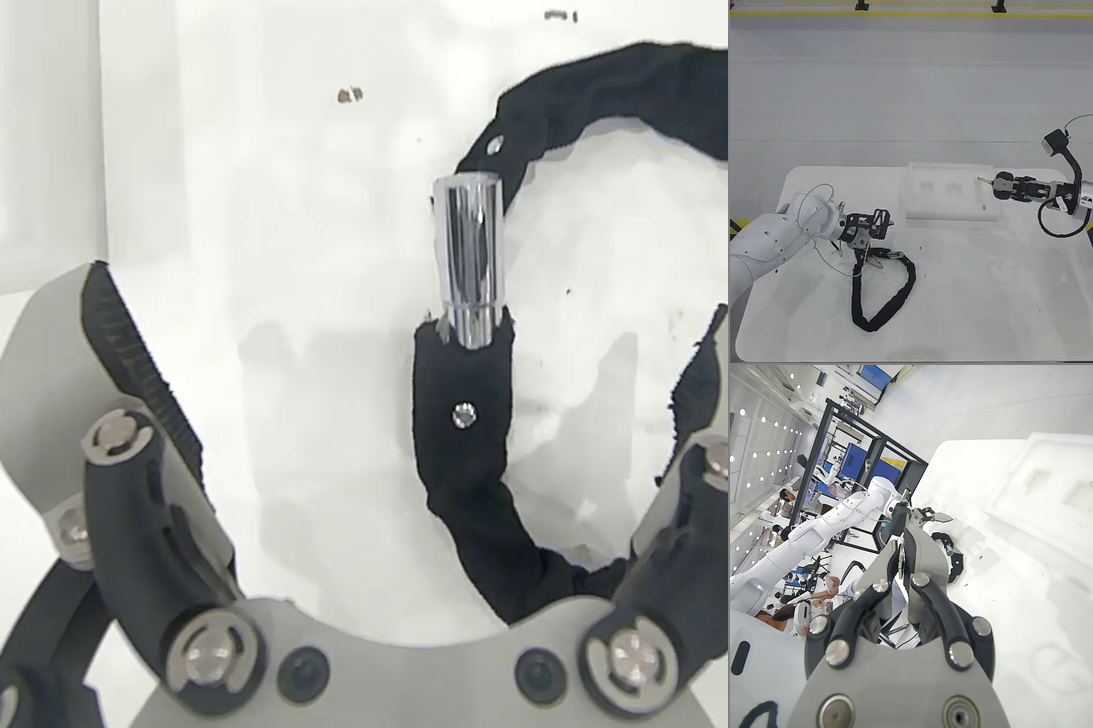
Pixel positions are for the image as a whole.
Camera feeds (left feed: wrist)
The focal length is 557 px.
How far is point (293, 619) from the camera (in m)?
0.064
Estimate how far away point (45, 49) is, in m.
0.189
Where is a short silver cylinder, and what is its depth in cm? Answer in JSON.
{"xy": [467, 245], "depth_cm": 14.8}
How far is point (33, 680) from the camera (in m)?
0.068
